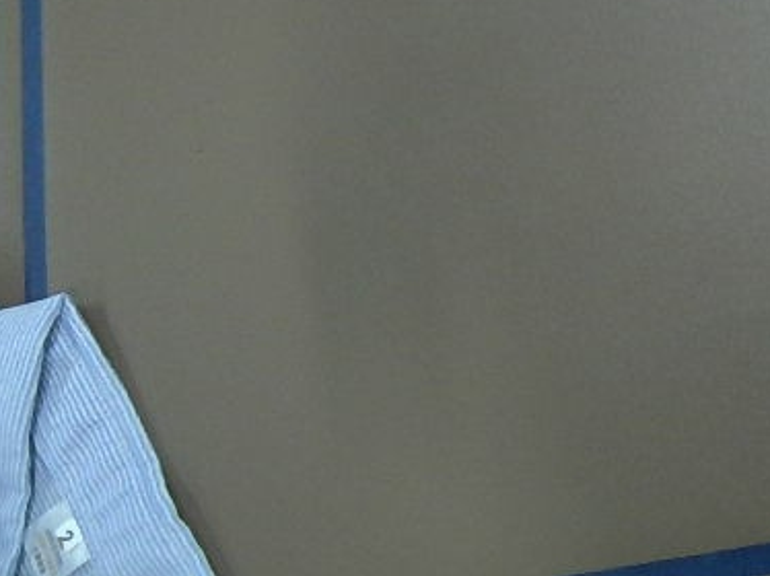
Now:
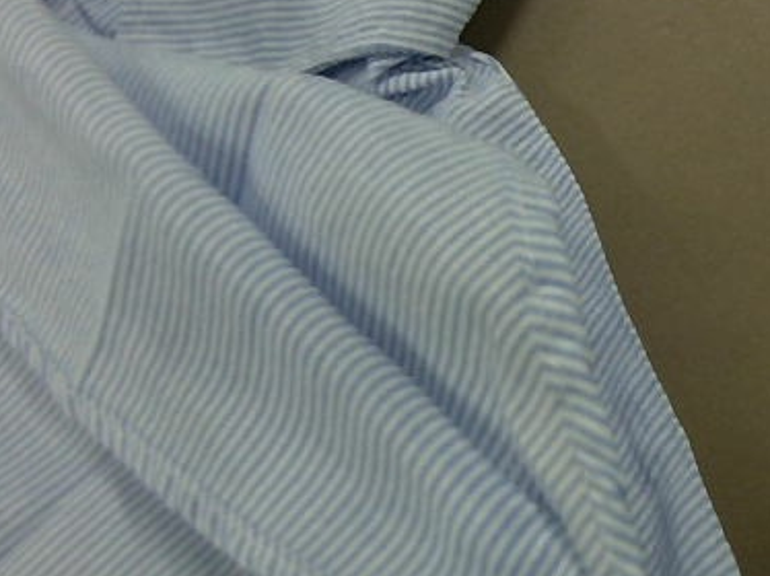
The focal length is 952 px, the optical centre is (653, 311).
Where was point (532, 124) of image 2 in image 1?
out of view
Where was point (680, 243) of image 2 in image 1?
out of view
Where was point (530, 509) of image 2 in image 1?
out of view
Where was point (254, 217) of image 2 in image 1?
out of view
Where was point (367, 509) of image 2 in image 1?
out of view
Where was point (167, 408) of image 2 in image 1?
out of view
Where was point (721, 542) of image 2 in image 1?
out of view
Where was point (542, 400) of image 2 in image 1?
out of view
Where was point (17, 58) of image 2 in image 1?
out of view
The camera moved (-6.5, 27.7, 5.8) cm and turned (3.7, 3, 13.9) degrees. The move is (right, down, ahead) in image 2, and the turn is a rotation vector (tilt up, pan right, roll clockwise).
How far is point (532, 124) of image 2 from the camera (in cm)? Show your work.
Match in image 1: out of view, so can't triangulate
Depth by eye: about 22.7 cm
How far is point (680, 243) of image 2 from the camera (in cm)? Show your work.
Match in image 1: out of view, so can't triangulate
Depth by eye: about 22.3 cm
